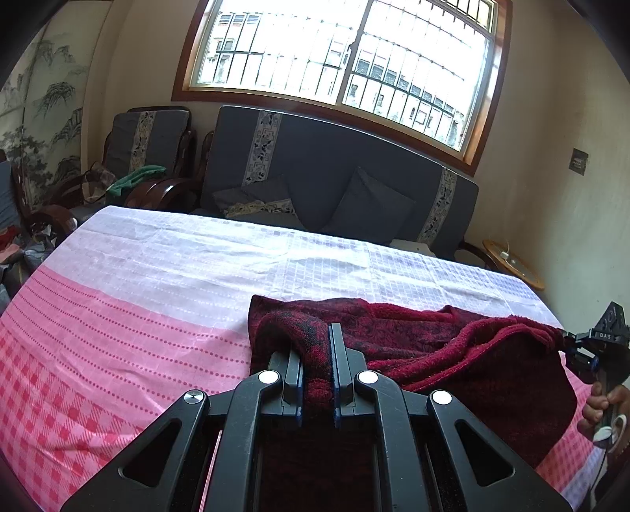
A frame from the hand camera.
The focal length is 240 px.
Question: What's the depth of pixel (304, 82) in this frame?
1) 1.183 metres
2) 0.659 metres
Answer: 1

Question: Which is farther from the spot the photo was taken from, pixel (302, 295) or pixel (379, 219)?
1) pixel (379, 219)
2) pixel (302, 295)
Answer: 1

Question: Tell me the distance from the viewpoint to pixel (223, 311).
1) 0.264 metres
2) 0.542 metres
Answer: 1

Question: From where this photo was taken, how far away is pixel (323, 303)?
1) 0.791 metres
2) 0.483 metres
3) 0.294 metres
Answer: 3

Question: What depth would a depth sensor at the camera report for pixel (328, 128)?
1) 1.751 metres
2) 1.029 metres
Answer: 2

Question: Can you tell how far pixel (145, 155) is from the camera?
1) 0.950 metres
2) 0.613 metres
Answer: 1

Question: In three-dimensional space, how far apart are pixel (379, 219) and pixel (304, 82)?
1) 0.992 metres
2) 2.025 metres
Answer: 1

